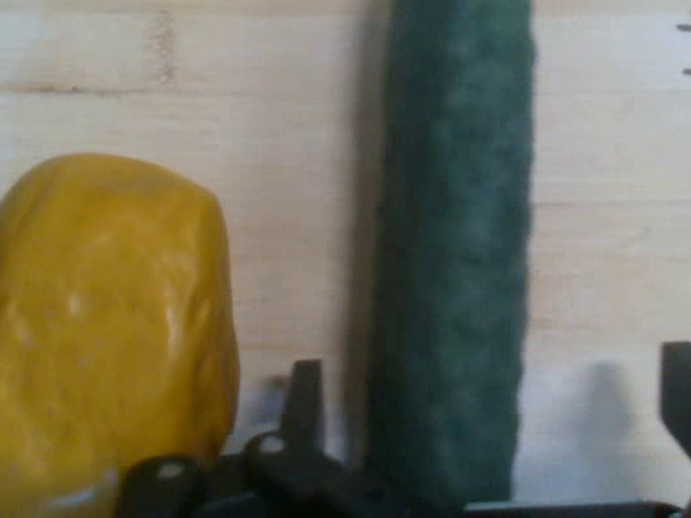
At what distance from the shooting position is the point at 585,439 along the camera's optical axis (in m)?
0.208

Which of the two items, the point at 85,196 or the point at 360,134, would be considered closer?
the point at 85,196

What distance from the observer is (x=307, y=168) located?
0.216m

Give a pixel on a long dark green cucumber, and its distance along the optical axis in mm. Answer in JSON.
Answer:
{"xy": [455, 235], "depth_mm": 181}

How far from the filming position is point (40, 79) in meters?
0.216

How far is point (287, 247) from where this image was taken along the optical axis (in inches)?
8.36

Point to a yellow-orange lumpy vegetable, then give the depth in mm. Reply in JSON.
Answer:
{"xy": [91, 352], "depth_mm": 164}

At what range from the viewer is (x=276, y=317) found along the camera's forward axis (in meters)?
0.209

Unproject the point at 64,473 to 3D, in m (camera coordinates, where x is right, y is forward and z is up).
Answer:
(-0.057, 0.160, -0.043)

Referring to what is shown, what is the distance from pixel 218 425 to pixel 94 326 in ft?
0.117

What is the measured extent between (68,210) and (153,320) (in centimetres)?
3.1

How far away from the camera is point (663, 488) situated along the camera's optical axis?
0.207m

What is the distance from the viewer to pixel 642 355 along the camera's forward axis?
212 millimetres

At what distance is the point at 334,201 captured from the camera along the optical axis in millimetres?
215

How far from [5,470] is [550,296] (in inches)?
5.44

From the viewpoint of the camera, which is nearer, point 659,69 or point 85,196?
point 85,196

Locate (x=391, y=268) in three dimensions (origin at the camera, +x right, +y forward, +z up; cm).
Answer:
(1.1, 19.1, -0.2)

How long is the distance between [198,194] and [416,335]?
0.197 ft
